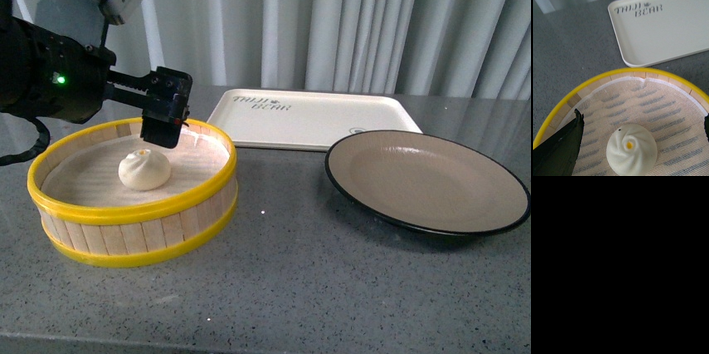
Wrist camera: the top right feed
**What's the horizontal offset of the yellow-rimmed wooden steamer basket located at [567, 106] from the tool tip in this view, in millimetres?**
92 millimetres left

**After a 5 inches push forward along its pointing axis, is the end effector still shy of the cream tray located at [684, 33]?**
yes

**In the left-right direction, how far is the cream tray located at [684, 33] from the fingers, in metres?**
0.12 metres right

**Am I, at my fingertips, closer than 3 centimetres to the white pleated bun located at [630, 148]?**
no

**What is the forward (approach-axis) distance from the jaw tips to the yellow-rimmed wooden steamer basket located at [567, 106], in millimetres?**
82 millimetres

